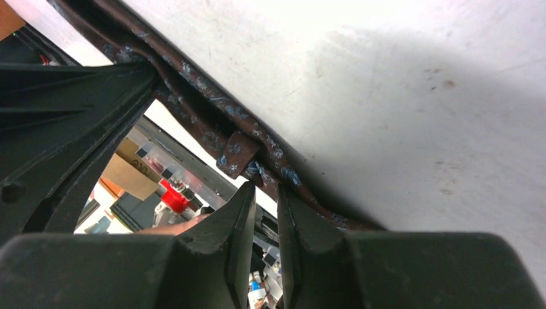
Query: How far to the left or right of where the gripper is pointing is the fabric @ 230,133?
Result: Left 1.6 cm.
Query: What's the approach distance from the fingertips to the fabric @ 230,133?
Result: 1.0 cm.
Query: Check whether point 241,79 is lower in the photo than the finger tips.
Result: No.
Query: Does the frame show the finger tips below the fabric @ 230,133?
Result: Yes.
